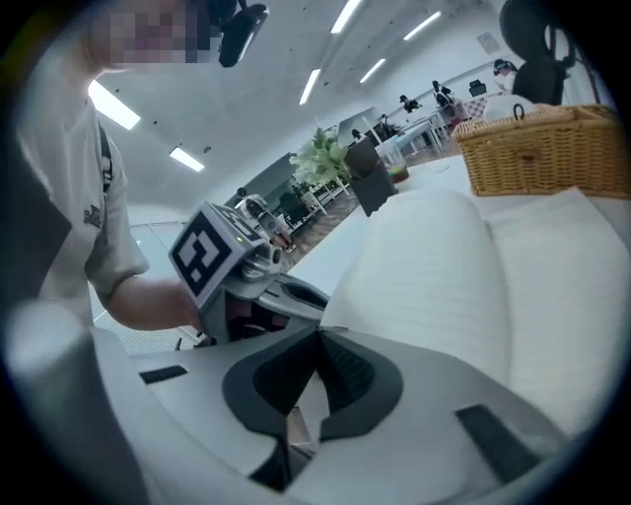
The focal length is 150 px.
### In terms of depth, which comes first from the camera: the spot at pixel (357, 169) or the spot at pixel (197, 146)?
The spot at pixel (357, 169)

### quick check: the spot at pixel (296, 271) or the spot at pixel (221, 124) closer to cam?
The spot at pixel (296, 271)

### what is distance of the spot at pixel (254, 250) to the camera
Answer in centimetres. A rough figure will do.
~13 cm

### Assess if the spot at pixel (219, 185) is at a larger distance from the camera than the spot at pixel (373, 163). (Y/N)
Y

